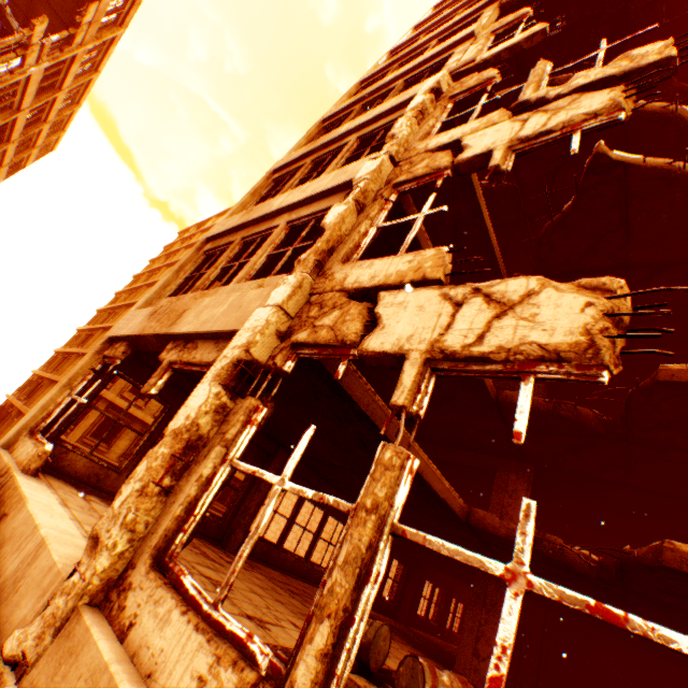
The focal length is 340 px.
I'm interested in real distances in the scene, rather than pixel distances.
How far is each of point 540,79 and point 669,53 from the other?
1492 mm

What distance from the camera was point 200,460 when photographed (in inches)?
107

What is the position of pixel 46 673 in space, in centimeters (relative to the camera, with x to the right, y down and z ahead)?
(-167, 186, 194)

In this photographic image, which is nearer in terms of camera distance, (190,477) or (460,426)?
(190,477)

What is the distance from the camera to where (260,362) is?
320cm

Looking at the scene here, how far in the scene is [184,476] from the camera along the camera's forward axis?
2.67 metres

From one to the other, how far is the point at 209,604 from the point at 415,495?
6029 mm

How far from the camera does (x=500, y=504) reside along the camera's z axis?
10.3m

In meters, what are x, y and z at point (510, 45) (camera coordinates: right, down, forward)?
(2.86, -5.15, 5.93)

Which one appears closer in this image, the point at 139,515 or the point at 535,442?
the point at 139,515

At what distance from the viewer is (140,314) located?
6402 mm

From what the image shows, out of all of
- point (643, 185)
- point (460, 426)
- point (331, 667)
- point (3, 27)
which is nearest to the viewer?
point (331, 667)

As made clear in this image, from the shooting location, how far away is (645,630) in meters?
1.09

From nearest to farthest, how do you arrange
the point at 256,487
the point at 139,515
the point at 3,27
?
the point at 139,515
the point at 256,487
the point at 3,27

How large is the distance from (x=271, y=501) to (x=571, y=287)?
89.8 inches

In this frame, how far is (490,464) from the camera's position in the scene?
1117cm

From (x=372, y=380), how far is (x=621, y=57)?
851cm

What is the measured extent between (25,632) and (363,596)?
232 centimetres

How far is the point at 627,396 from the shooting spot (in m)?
6.70

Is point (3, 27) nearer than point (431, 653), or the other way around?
point (431, 653)

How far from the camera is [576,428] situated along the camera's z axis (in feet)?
26.5

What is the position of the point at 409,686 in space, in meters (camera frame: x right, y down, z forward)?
(0.77, 4.06, 4.07)

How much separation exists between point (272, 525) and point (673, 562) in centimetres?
6130
